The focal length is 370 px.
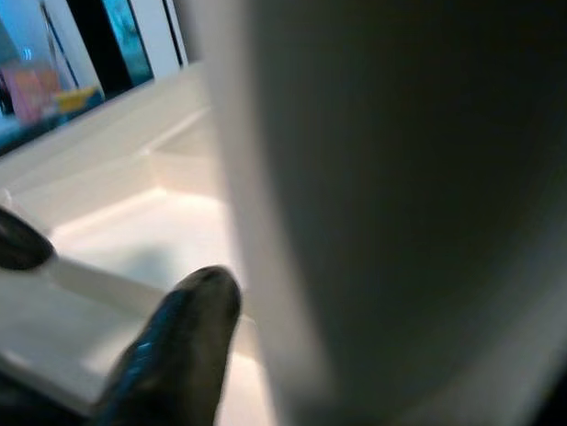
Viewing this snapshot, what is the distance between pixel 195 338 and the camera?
0.229ft

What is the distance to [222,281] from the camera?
0.090 meters

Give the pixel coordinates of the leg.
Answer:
[403,205]

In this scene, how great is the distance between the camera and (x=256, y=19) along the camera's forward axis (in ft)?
0.389

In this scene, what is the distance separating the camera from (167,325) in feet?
0.230

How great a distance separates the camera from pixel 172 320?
71 millimetres

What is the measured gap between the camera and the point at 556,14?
117mm
